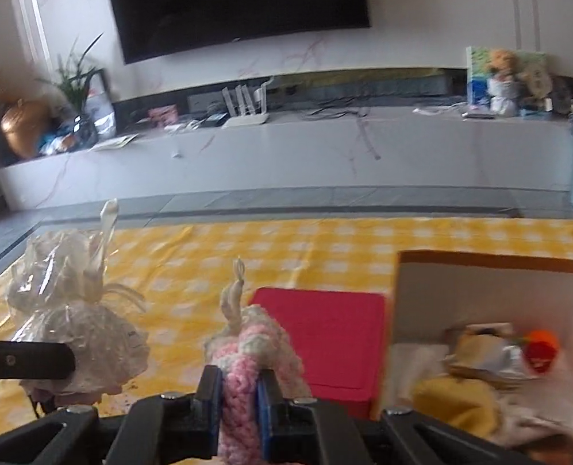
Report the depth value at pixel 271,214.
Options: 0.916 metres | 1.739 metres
1.739 metres
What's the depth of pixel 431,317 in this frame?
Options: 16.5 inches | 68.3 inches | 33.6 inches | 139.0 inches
16.5 inches
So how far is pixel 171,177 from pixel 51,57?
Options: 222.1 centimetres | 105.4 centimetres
105.4 centimetres
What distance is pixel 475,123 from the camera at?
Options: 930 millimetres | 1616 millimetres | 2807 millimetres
1616 millimetres
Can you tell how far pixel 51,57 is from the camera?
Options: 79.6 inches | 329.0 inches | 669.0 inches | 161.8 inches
79.6 inches
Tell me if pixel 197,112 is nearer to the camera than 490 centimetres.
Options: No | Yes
Yes
